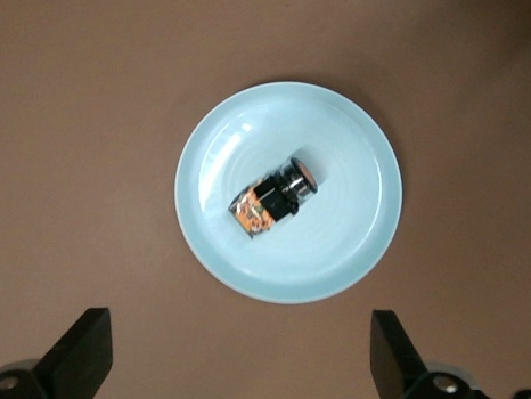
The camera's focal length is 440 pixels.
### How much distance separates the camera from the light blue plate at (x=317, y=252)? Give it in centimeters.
38.3

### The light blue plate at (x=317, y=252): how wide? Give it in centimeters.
18.7

